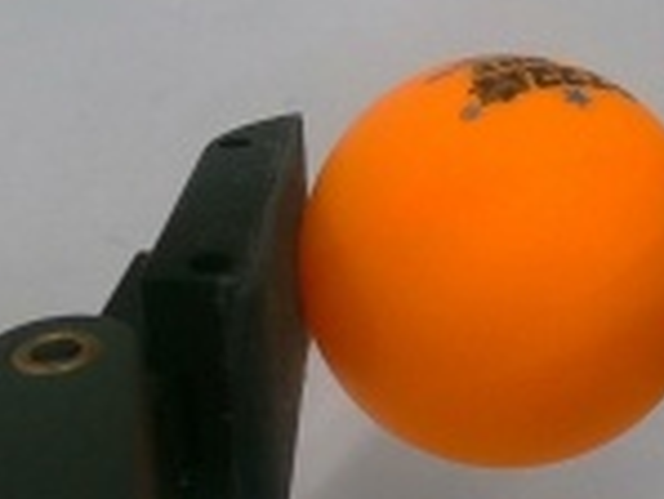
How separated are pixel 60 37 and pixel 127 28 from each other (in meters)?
0.012

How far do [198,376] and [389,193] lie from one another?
24 millimetres

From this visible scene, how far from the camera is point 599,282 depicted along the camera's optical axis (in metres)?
0.083

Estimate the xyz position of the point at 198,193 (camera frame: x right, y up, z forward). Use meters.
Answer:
(-0.013, 0.005, 0.097)

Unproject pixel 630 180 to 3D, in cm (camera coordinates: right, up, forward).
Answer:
(2.7, 0.6, 8.6)

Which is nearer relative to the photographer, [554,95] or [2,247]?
[554,95]

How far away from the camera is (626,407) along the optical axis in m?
0.087

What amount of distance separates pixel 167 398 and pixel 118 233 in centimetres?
9.0

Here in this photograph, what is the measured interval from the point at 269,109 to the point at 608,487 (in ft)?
0.298

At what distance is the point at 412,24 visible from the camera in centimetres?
19.3

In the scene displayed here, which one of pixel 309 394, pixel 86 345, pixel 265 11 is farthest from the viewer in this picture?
pixel 265 11

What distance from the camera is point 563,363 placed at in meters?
0.083

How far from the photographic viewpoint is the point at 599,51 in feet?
0.632

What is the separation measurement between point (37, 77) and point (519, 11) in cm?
9.4

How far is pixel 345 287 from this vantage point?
0.092 meters

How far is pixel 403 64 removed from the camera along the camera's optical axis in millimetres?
188

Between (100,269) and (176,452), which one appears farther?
(100,269)

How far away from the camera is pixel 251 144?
0.358 ft

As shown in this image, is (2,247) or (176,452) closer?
(176,452)

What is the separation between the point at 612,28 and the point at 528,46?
1.9 cm

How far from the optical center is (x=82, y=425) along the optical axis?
0.232ft

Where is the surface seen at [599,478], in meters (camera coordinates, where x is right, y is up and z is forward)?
(0.044, -0.038, 0.155)

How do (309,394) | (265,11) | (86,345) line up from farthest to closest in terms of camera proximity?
(265,11)
(309,394)
(86,345)
